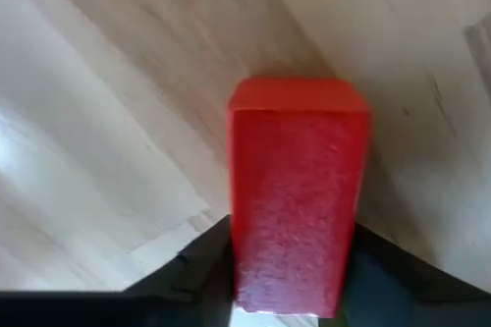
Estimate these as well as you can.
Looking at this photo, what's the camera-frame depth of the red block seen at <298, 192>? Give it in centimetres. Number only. 7.5
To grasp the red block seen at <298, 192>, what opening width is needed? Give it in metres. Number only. 0.030
